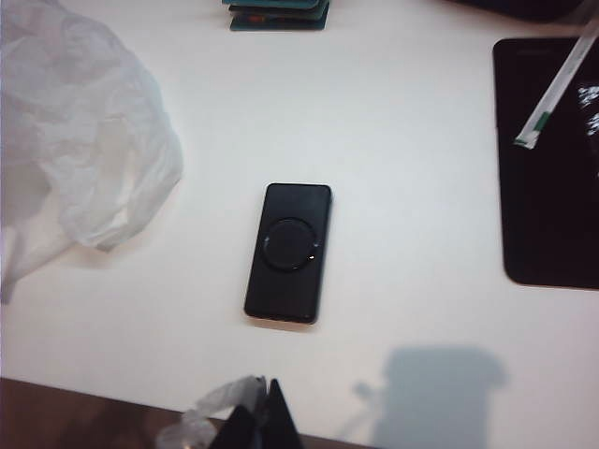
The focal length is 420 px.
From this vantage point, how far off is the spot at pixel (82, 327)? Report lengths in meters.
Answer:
0.440 meters.
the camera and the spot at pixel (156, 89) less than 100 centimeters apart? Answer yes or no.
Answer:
Yes.
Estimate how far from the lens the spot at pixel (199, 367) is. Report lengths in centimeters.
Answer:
40.3 centimeters.
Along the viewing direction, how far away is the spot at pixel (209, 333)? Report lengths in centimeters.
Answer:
41.4 centimeters.
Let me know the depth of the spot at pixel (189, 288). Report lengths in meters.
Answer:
0.435 meters.
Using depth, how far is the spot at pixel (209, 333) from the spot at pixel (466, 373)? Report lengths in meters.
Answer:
0.236 meters.
